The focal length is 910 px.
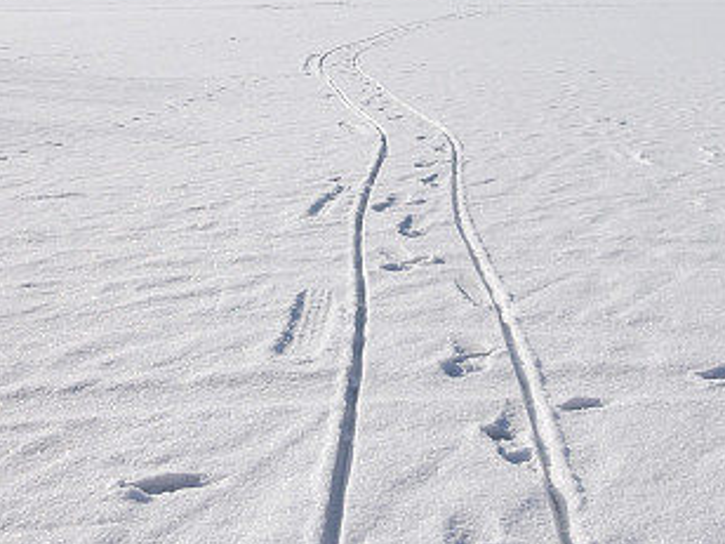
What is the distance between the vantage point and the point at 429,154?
258 inches

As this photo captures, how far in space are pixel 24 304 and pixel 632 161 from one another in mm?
4053

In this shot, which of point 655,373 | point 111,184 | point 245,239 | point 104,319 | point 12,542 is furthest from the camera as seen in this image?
point 111,184

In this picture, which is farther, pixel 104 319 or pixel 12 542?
pixel 104 319

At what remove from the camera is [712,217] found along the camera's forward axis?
4.83 m

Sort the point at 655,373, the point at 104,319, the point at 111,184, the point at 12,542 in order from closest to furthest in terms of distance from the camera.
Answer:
the point at 12,542 → the point at 655,373 → the point at 104,319 → the point at 111,184

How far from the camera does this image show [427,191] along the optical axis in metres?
5.57

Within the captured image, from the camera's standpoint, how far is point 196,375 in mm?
3256

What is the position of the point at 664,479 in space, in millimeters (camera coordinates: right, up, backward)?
(842, -566, -2547)

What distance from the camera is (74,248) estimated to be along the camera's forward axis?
4635mm

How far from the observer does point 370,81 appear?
10521 millimetres

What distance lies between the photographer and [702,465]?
103 inches

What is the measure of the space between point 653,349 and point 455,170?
2909mm

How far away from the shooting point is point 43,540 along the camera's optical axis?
241 centimetres

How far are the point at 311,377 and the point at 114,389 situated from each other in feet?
2.18

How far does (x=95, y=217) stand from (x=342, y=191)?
1.46 m

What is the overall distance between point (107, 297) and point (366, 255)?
3.97 feet

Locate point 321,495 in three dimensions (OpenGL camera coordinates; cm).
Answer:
(-10, -59, -253)

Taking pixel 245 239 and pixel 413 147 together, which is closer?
pixel 245 239

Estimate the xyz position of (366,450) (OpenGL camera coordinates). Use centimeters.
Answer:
(2, -51, -274)

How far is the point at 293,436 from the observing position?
2830mm

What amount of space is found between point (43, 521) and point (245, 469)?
1.76ft

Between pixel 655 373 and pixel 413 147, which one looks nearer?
pixel 655 373
